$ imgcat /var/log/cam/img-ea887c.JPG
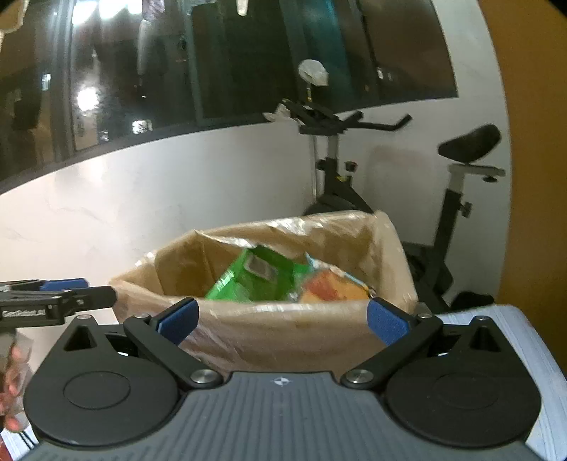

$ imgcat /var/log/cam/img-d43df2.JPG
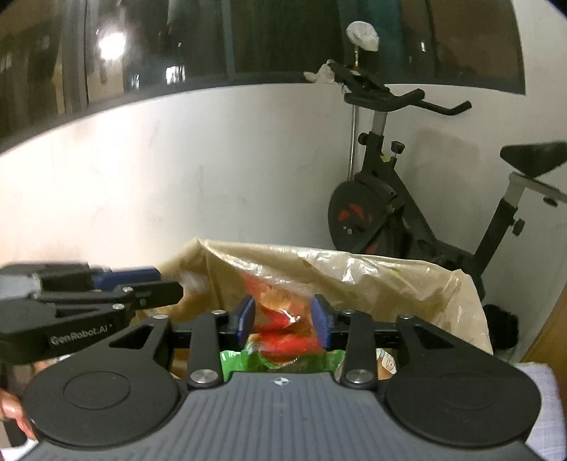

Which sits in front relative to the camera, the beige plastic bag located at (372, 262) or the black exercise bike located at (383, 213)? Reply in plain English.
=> The beige plastic bag, I think.
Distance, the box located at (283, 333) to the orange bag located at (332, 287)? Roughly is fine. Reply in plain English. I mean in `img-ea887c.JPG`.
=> Somewhere around 11 centimetres.
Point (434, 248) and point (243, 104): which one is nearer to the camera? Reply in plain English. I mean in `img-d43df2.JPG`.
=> Looks like point (434, 248).
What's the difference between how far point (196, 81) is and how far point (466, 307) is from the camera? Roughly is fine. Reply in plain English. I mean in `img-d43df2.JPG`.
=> Roughly 87 centimetres.
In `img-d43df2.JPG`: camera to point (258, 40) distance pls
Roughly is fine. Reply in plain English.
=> Somewhere near 108 centimetres.
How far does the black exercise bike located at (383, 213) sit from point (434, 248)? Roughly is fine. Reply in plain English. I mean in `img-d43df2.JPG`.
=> They're about 25 centimetres apart.
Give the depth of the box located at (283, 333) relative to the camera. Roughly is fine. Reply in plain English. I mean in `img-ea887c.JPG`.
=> Approximately 17 centimetres.
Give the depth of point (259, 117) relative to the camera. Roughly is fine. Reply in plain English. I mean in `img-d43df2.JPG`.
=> Looks like 112 centimetres.
